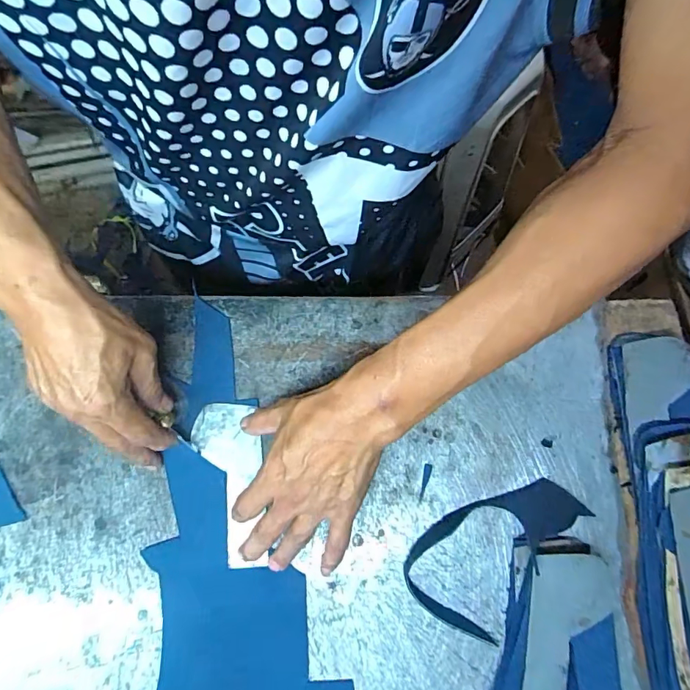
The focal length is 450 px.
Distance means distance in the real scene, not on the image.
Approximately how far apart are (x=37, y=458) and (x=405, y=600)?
331 millimetres

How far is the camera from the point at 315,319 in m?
0.421

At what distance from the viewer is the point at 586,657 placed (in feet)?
1.136

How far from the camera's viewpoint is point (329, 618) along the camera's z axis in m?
0.364

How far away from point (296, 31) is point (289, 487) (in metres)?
0.269

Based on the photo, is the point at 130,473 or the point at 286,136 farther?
the point at 130,473

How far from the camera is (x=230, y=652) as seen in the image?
1.180 feet

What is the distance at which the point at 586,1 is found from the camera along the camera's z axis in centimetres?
18.5

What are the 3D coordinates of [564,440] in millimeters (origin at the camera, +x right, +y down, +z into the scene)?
(192, 84, 395)

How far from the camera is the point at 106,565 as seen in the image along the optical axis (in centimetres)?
37.0

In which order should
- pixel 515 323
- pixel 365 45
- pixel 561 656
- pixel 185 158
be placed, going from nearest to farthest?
pixel 365 45, pixel 515 323, pixel 185 158, pixel 561 656

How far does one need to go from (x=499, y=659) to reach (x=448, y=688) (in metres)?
0.046

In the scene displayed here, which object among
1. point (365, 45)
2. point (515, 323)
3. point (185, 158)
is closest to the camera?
point (365, 45)

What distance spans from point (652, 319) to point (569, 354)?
0.093 metres

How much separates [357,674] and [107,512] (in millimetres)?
241

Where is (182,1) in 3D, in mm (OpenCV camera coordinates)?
(-65, -138, 182)

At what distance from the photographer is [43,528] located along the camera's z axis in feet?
1.232

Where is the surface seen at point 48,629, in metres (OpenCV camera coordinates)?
(-0.234, 0.224, 0.357)

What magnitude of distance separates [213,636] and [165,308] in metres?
0.278

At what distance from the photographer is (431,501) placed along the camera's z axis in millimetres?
385

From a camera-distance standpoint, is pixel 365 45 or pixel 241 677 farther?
pixel 241 677

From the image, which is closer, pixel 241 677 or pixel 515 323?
pixel 515 323

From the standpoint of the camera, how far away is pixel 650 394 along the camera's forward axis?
0.390 m
